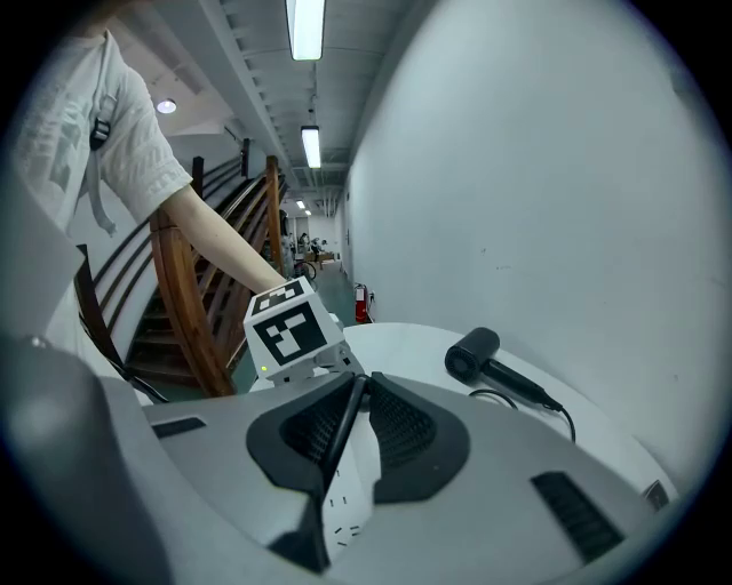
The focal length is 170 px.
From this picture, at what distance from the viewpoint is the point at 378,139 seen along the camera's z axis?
111.6cm

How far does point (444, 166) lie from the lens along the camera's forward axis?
0.522 m

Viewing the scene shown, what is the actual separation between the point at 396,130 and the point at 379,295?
4.063 ft

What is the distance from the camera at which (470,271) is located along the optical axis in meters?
0.492

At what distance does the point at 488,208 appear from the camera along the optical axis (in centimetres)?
38.8

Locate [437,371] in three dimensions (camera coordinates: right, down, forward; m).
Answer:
(0.132, 0.152, 0.295)

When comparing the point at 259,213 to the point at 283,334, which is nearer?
the point at 283,334

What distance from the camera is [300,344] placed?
146 mm

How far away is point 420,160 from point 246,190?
1554mm

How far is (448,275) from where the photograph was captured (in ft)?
1.972

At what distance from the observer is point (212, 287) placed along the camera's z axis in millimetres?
1151

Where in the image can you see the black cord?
[496, 393]

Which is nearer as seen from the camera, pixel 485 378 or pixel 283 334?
pixel 283 334

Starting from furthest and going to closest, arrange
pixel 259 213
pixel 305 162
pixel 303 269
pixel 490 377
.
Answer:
pixel 303 269 → pixel 305 162 → pixel 259 213 → pixel 490 377

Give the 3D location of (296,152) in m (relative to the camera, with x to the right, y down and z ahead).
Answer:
(-1.056, -2.091, 2.086)

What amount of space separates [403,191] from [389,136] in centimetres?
46.9

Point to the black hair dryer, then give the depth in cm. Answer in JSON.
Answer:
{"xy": [476, 352], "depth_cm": 24.8}

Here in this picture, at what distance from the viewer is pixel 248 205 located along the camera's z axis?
56.20 inches

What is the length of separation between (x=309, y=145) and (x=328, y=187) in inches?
61.81
